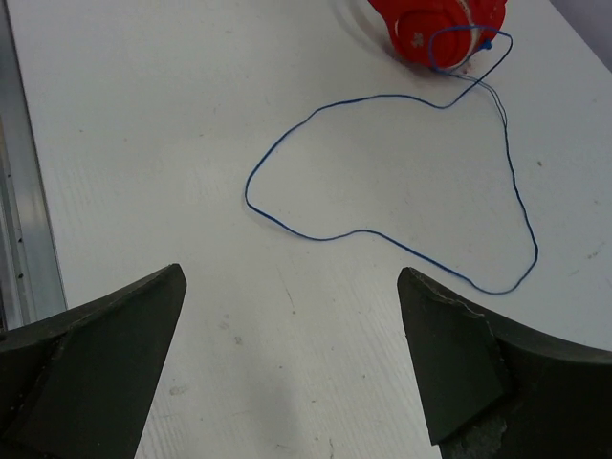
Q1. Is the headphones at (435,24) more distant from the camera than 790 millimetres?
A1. No

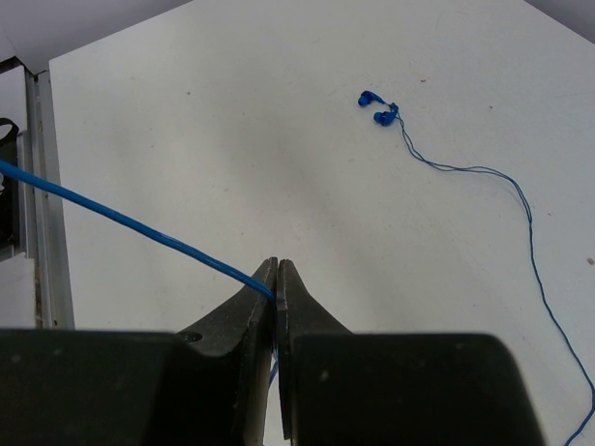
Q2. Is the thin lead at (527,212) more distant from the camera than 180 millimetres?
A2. Yes

